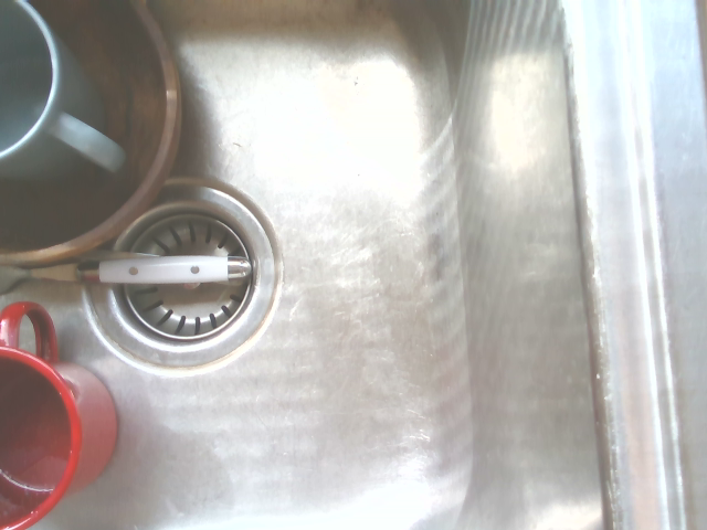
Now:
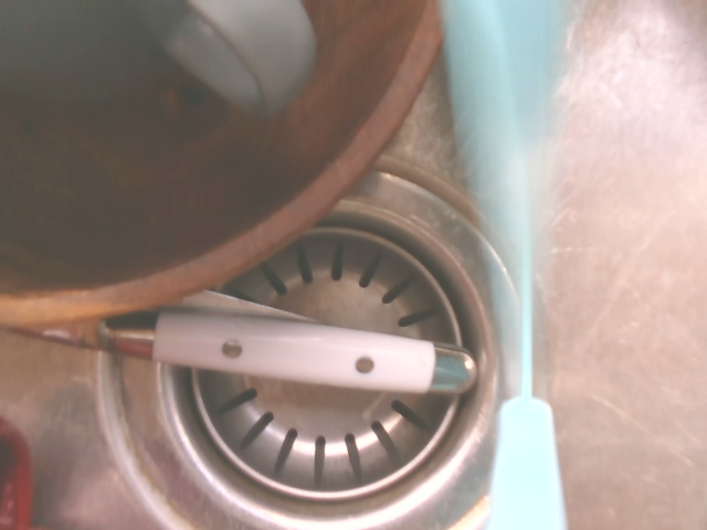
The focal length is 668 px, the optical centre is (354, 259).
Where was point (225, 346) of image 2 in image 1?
[130, 270]
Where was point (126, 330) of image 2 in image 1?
[87, 270]
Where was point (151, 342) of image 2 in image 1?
[98, 274]
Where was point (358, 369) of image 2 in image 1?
[192, 272]
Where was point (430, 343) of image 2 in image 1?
[227, 257]
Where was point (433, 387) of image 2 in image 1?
[229, 275]
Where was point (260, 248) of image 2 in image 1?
[119, 219]
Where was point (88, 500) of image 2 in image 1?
[85, 353]
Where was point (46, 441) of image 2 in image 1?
[63, 330]
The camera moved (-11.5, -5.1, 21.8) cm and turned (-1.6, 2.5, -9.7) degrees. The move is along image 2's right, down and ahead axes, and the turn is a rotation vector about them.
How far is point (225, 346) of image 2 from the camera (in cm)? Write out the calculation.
Match in image 1: (130, 270)
Lens distortion: small
With the camera's turn undone = (130, 270) rotated by (1.6, -2.5, 9.7) degrees = (100, 210)
Shift in y = 210 - 346 = -136 px
Pixels from centre = 210 - 259 = -49 px
Depth = (focal length * move down - pixels from centre * move ahead) / shift = (668 * (-5.1) - (-49) * 21.8) / (-136) = (-3406.8 - (-1068.2)) / (-136) = -2338.6 / (-136) = 17.2 cm
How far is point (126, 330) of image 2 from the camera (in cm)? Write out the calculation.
Match in image 1: (87, 270)
Lens distortion: small
With the camera's turn undone = (87, 270) rotated by (1.6, -2.5, 9.7) degrees = (56, 203)
Shift in y = 203 - 330 = -127 px
Pixels from centre = 203 - 259 = -56 px
Depth = (focal length * move down - pixels from centre * move ahead) / shift = (668 * (-5.1) - (-56) * 21.8) / (-127) = (-3406.8 - (-1220.8)) / (-127) = -2186 / (-127) = 17.2 cm
